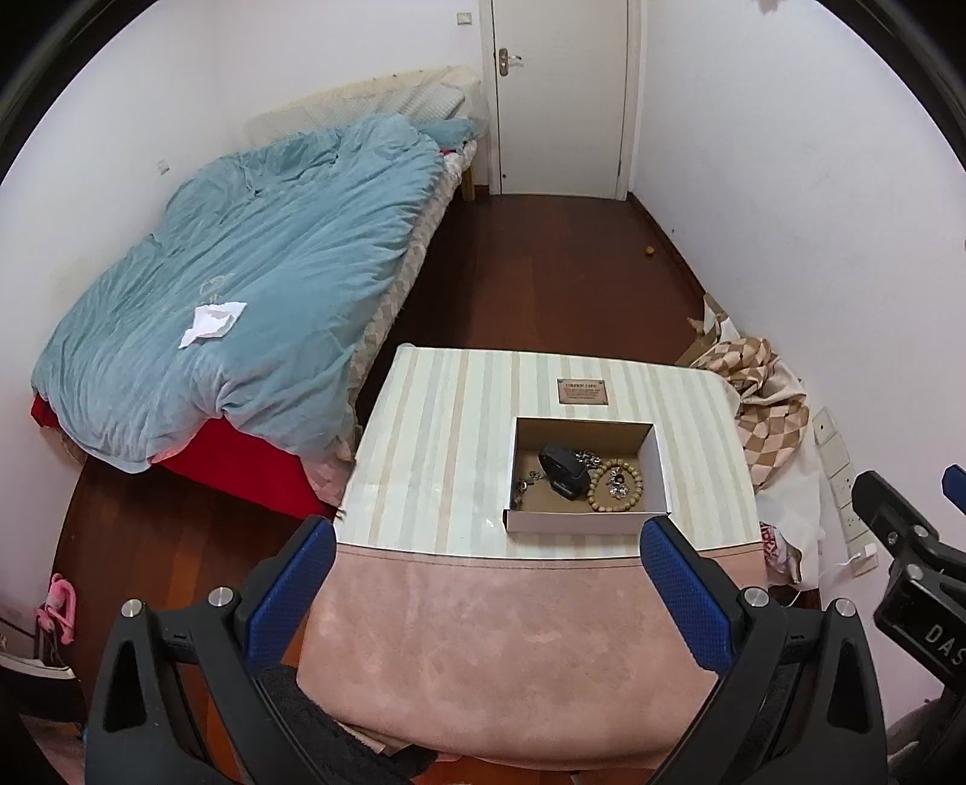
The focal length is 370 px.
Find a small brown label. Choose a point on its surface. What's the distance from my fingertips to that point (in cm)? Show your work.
Where the fingertips would meet: at (484, 506), depth ≈ 13.1 cm
Small brown label: at (583, 391), depth ≈ 54.9 cm
Forward = object depth - fingertip depth = 54.9 - 13.1 = 41.8 cm
Right of the fingertips ≈ 14.9 cm
Down from the fingertips ≈ -6.2 cm
Distance = √(forward² + right² + down²) = √(41.8² + 14.9² + (-6.2)²) = 44.8 cm
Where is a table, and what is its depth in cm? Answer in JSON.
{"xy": [441, 423], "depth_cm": 52.7}
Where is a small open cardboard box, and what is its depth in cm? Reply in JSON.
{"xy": [658, 477], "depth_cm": 39.0}
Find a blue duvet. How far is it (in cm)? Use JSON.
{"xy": [242, 290], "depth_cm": 49.8}
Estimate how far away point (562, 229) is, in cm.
183.1
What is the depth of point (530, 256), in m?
1.64
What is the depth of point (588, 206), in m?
2.05
